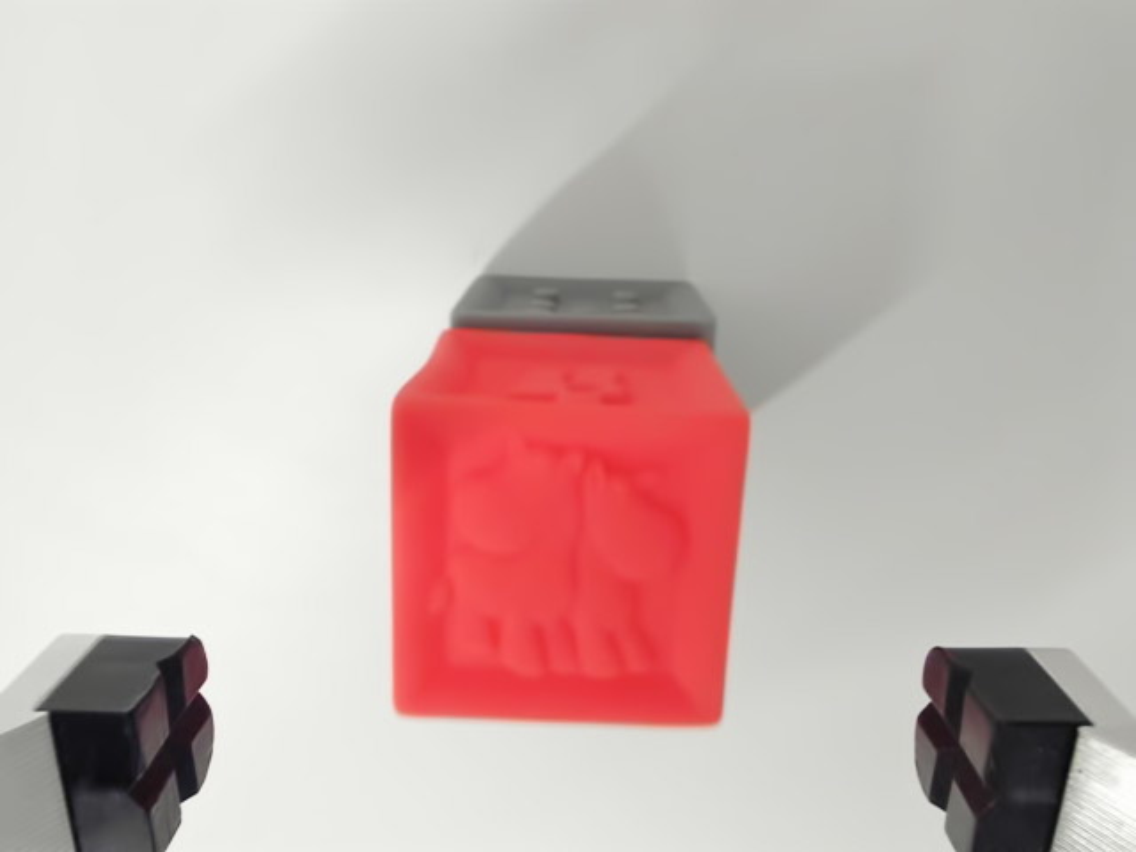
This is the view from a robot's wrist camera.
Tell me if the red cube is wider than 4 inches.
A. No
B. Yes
A
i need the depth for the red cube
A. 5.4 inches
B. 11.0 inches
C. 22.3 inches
A
